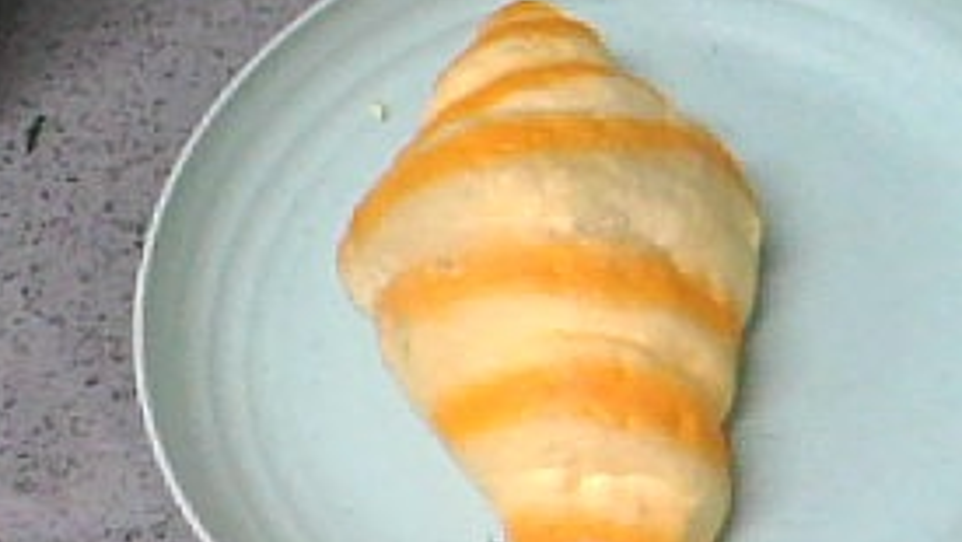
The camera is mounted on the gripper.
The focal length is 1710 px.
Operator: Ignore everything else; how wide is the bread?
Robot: about 7.6 centimetres
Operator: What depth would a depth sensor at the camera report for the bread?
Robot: about 32.3 centimetres
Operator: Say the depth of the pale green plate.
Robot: about 34.5 centimetres
